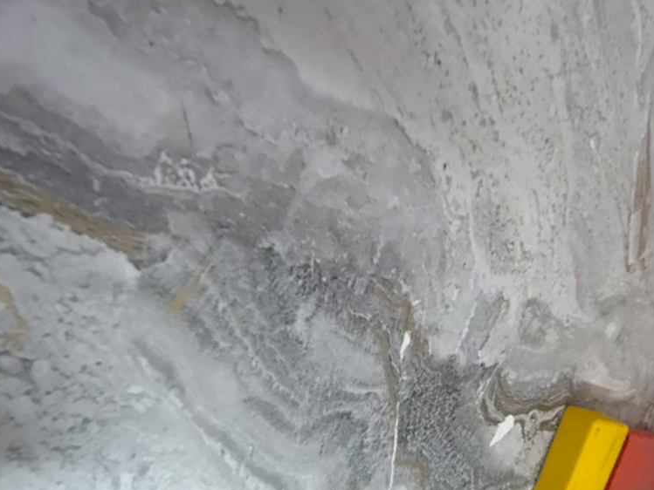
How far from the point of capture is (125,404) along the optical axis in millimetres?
125

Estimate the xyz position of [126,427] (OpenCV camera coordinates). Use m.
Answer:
(-0.041, 0.036, 0.125)

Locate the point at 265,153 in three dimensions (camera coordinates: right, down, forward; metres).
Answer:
(-0.012, -0.017, 0.130)

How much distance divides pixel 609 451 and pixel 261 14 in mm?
188

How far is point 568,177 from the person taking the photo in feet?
0.599

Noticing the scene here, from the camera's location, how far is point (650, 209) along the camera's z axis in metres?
0.212

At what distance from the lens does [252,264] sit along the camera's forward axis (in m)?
0.133

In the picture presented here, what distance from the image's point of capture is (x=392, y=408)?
0.535 feet

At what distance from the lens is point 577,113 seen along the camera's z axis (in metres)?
0.178

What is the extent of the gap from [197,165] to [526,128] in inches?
3.69

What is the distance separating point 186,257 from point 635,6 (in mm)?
151

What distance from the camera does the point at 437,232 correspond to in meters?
0.158

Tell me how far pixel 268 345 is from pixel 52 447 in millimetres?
47

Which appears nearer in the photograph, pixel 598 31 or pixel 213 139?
pixel 213 139

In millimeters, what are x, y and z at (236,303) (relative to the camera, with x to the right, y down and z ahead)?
(-19, 13, 133)

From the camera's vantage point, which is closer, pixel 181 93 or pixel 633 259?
pixel 181 93

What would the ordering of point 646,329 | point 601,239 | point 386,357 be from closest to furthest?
point 386,357, point 601,239, point 646,329

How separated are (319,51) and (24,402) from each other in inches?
3.39

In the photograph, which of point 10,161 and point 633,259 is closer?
point 10,161

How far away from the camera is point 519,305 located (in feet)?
0.601

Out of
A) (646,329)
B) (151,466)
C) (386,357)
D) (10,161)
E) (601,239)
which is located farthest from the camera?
(646,329)

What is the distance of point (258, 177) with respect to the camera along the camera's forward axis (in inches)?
5.14

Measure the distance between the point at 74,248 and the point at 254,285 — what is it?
1.40 inches
